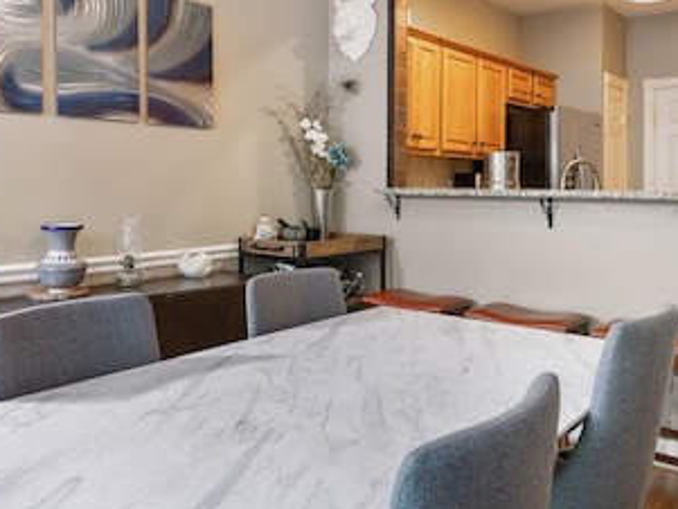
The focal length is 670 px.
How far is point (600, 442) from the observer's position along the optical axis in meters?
1.34

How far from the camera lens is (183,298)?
8.69 feet

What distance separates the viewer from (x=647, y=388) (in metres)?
1.38

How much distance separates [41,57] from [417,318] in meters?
1.79

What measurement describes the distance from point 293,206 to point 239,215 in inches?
16.1

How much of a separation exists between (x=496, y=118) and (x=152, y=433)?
4.43 metres

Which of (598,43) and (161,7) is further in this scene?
(598,43)

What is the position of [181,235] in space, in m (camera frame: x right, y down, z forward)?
(-0.75, -0.10, 3.17)

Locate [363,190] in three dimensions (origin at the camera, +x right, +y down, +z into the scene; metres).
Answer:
(0.14, -0.38, 3.79)

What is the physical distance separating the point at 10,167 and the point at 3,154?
0.19 ft

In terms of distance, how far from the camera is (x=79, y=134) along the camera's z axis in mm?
2733

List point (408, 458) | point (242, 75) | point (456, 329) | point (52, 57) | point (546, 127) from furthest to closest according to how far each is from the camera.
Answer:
point (546, 127) → point (242, 75) → point (52, 57) → point (456, 329) → point (408, 458)

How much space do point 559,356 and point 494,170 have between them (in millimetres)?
2098

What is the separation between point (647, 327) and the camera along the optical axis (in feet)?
4.42

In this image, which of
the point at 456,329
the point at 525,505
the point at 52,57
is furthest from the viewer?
the point at 52,57

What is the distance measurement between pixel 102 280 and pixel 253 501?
2.11 m

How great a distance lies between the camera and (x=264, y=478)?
1.03 meters

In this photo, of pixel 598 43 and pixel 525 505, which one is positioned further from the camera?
pixel 598 43

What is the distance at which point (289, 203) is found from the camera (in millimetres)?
3706

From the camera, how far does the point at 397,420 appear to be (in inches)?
50.6

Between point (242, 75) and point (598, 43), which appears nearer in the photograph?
point (242, 75)

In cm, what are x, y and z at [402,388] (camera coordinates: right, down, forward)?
(13, 28, 147)

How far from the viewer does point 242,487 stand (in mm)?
998
